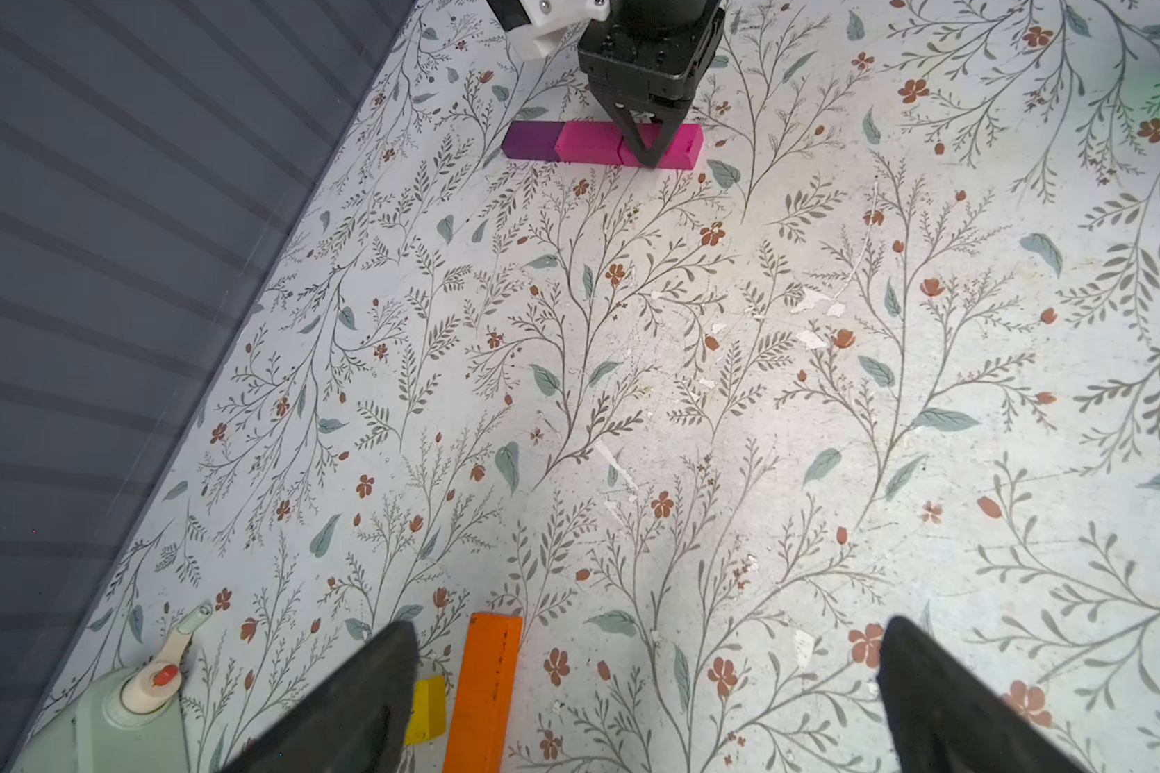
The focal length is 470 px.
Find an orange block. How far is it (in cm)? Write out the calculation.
Position in the image: (487, 705)
Opposite edges: (456, 701), (509, 710)
Apparent span = sqrt((509 - 456)^2 + (710 - 701)^2) = 54 px
Real span: about 3.1 cm
Depth = focal length * real span / apparent span = 470 * 3.1 / 54 = 27.0 cm
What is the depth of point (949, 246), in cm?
27.8
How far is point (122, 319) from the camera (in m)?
0.415
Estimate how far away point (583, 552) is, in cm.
28.5
